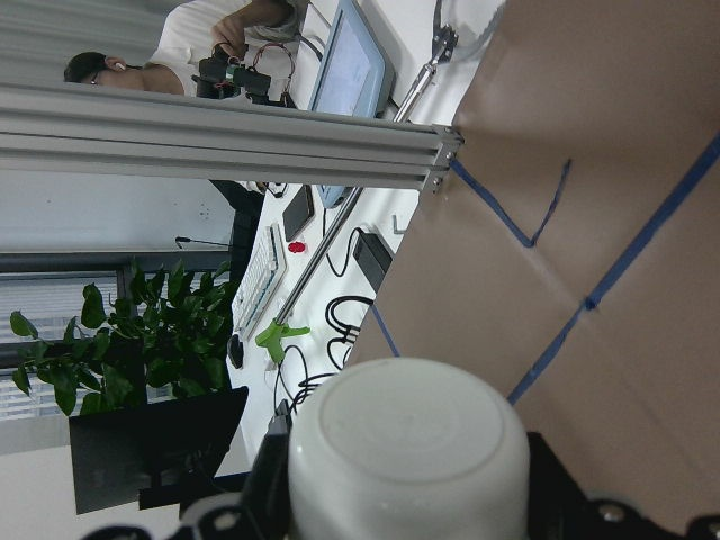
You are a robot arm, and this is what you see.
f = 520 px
> What's the depth to the spot at pixel (426, 443), in centimetres?
12.1 cm
> Does the spot at pixel (554, 386) appear closer to the camera than the spot at pixel (700, 27) in this picture?
no
> distance the spot at pixel (650, 101) and the spot at pixel (426, 443)
[centimetres]
33.0 cm
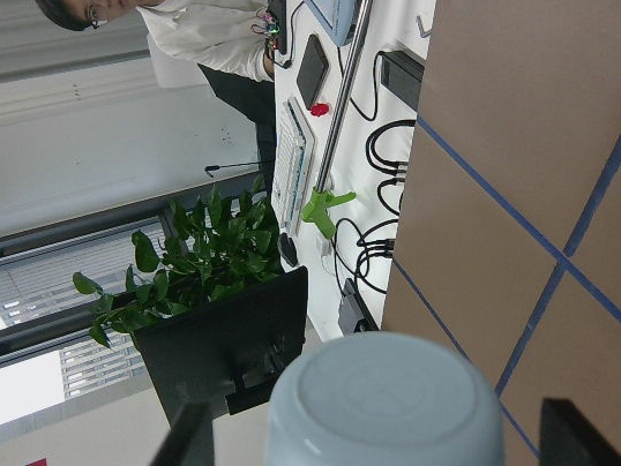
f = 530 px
> What's the depth to the spot at pixel (380, 49), in centimetres?
76.3 cm
> Does the spot at pixel (348, 215) appear closer to the camera than the spot at pixel (547, 262) in this picture?
no
> distance the spot at pixel (547, 262) and the spot at pixel (335, 322)
[centimetres]
90.3 cm
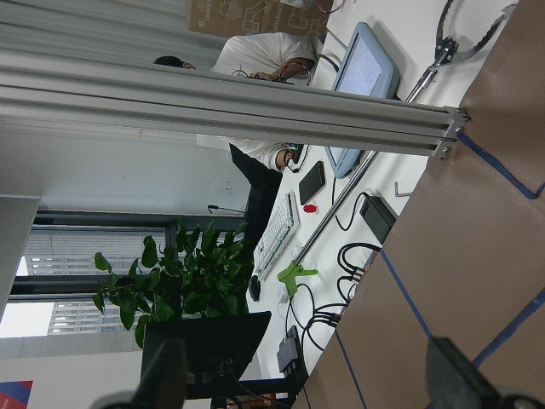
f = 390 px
> What's the depth to the spot at pixel (526, 246), in centimetres?
42.4 cm
> Does the spot at pixel (166, 371) appear closer to the camera than the spot at pixel (240, 325) in this picture?
yes
> distance the spot at pixel (522, 118) and the spot at pixel (329, 56)
[centimetres]
70.7 cm
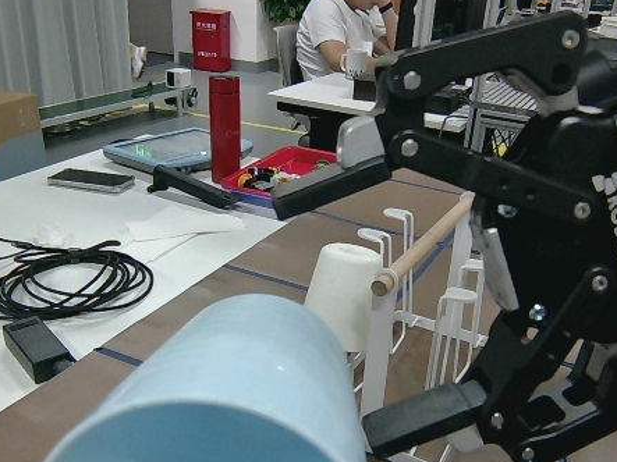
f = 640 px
> What's the depth to the spot at pixel (234, 241), in centimetres?
113.8 cm
> Does the spot at pixel (268, 330) appear closer to the camera than the spot at pixel (91, 245) in this picture?
yes
> distance the spot at pixel (308, 383) and the spot at pixel (444, 434)
[centimetres]
8.4 cm
